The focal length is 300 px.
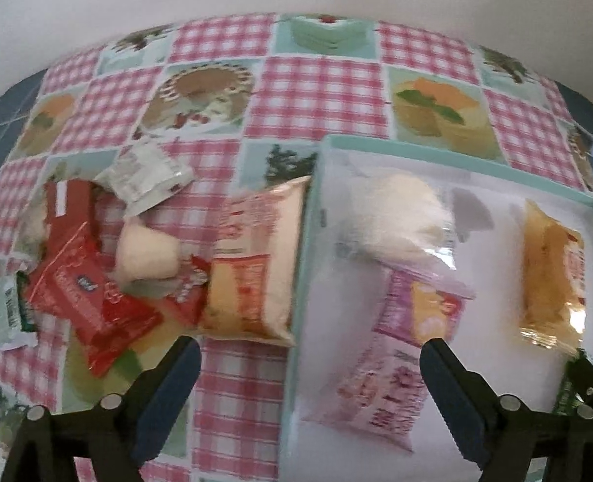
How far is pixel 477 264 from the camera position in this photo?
0.626 feet

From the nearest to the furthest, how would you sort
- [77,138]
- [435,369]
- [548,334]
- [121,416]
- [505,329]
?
[121,416], [435,369], [548,334], [505,329], [77,138]

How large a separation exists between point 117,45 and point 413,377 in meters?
0.492

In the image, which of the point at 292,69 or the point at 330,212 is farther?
the point at 292,69

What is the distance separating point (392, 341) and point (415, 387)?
0.027 m

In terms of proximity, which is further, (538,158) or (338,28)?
(338,28)

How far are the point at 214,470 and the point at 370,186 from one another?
0.205 metres

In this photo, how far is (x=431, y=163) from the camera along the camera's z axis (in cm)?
20.9

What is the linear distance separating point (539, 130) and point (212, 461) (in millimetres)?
448

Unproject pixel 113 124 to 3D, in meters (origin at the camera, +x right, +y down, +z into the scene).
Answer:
(-0.197, -0.127, 0.265)

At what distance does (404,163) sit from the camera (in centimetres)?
21.0

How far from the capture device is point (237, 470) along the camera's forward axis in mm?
144

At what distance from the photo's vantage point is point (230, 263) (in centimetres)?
15.8

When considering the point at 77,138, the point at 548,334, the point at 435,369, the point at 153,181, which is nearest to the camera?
the point at 435,369

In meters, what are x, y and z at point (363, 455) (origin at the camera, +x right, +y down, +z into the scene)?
(0.039, 0.129, 0.145)

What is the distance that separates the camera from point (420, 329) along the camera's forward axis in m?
0.137

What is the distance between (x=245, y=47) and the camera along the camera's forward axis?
0.953 ft

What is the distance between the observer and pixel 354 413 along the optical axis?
0.414ft

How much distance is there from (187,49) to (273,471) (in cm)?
41.7

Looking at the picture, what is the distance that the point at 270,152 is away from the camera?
236 mm

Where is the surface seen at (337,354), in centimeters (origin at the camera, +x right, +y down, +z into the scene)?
(2.4, 6.8, 17.1)

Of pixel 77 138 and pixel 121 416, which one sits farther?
pixel 77 138

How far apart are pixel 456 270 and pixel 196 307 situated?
0.175m
